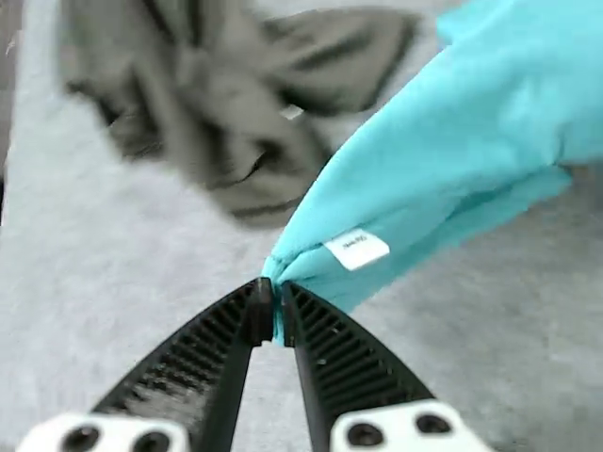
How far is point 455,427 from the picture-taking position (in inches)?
2.86

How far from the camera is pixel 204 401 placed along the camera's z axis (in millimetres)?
82

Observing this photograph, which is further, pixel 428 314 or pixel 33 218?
pixel 33 218

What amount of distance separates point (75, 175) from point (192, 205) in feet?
0.47

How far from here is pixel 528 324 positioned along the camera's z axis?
269mm

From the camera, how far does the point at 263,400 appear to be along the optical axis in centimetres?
33.2

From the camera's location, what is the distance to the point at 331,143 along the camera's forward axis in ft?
1.05

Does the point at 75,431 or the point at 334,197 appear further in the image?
the point at 334,197

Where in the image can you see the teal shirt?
(452, 160)

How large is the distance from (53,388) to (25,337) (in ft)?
0.20

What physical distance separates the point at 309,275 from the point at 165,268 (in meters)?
0.26

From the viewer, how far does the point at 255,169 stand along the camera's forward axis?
0.34m

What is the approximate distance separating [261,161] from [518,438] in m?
0.25

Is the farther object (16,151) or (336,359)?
(16,151)

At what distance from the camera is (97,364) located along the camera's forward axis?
396 millimetres

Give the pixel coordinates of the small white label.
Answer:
(355, 250)

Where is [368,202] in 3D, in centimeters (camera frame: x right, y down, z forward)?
(2.7, -0.7, 14.9)

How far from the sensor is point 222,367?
93 mm

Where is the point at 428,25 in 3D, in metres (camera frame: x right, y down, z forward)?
(0.098, -0.139, 0.307)
